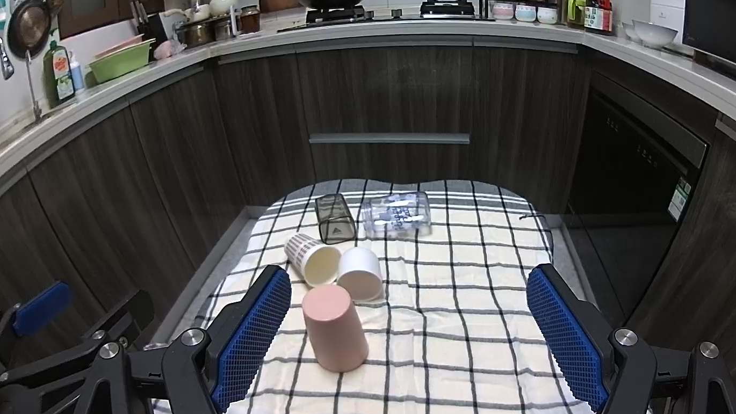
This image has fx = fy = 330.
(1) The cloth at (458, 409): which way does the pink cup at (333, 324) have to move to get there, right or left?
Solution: Right.
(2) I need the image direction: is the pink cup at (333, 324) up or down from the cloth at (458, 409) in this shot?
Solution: Up.
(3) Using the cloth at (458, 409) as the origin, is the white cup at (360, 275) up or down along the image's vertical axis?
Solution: Up.
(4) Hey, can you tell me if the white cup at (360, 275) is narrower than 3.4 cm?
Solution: No.
